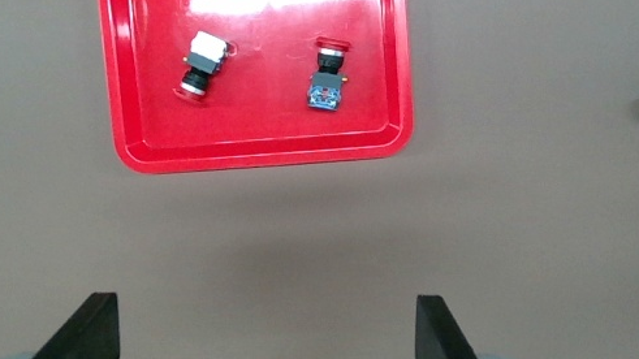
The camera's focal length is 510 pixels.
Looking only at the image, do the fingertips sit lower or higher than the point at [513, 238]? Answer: The fingertips are lower in the image.
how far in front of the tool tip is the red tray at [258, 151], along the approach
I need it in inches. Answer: It's 15.6 inches.
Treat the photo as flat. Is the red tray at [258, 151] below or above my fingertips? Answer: In the photo, the red tray at [258, 151] is above the fingertips.
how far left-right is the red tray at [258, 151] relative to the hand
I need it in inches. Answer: 1.5 inches to the left or so.
